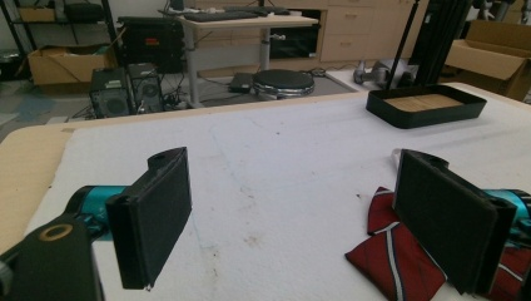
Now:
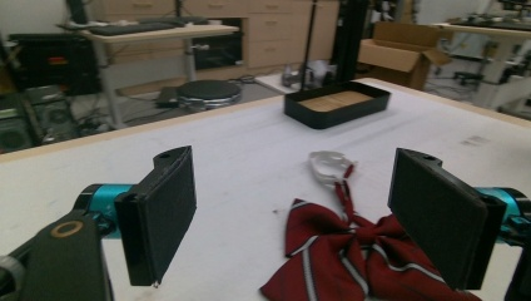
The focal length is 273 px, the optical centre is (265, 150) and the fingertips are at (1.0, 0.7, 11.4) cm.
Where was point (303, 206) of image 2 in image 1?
[386, 194]
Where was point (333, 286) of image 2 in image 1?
[415, 265]
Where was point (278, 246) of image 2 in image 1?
[361, 224]
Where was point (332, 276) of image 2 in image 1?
[414, 257]
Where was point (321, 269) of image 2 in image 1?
[403, 249]
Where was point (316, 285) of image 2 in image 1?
[397, 261]
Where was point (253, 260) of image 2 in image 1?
[339, 231]
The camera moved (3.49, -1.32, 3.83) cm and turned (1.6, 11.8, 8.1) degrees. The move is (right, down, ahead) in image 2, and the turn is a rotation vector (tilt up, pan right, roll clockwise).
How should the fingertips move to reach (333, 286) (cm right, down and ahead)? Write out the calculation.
Same point in image 1: (415, 265)
Lens distortion: small
With the camera's turn undone = (415, 265) rotated by (-1.6, -11.8, -8.1) degrees = (363, 246)
Parallax in y = 246 - 286 = -40 px
Pixels from centre = 246 - 150 = 96 px
Depth = (focal length * move down - pixels from centre * move ahead) / parallax = (273 * (-1.32) - 96 * 3.83) / (-40) = (-360.36 - 367.68) / (-40) = -728.04 / (-40) = 18.2 cm
Right of the camera = (x - centre x) * depth / focal length = (333 - 265) * 18.2 / 273 = 4.5 cm
Down from the camera = (y - centre y) * depth / focal length = (286 - 150) * 18.2 / 273 = 9.1 cm
From the fingertips = (right, down, depth) - fingertips = (4.5, 9.1, 18.2) - (1.0, 0.7, 11.4) = (3.5, 8.4, 6.8) cm
Between the fingers? no
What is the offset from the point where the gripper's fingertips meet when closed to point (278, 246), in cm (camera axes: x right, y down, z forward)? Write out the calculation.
Same point in image 1: (361, 224)
Lens distortion: small
With the camera's turn undone = (361, 224) rotated by (-1.6, -11.8, -8.1) degrees = (311, 218)
Parallax in x = 311 - 278 = 33 px
Pixels from centre = 311 - 265 = 46 px
Depth = (focal length * move right - pixels from centre * move ahead) / parallax = (273 * 3.49 - 46 * 3.83) / 33 = (952.77 - 176.18) / 33 = 776.59 / 33 = 23.5 cm
Right of the camera = (x - centre x) * depth / focal length = (278 - 265) * 23.5 / 273 = 1.1 cm
Down from the camera = (y - centre y) * depth / focal length = (246 - 150) * 23.5 / 273 = 8.3 cm
From the fingertips = (right, down, depth) - fingertips = (1.1, 8.3, 23.5) - (1.0, 0.7, 11.4) = (0.1, 7.6, 12.1) cm
Between the fingers? no
